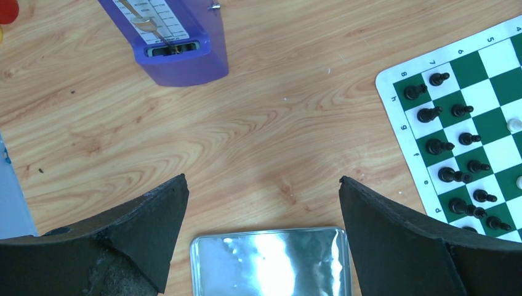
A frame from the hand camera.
Is the separation between the board at 481,60 and the tool tip below 20 centimeters?
A: Yes B: No
B
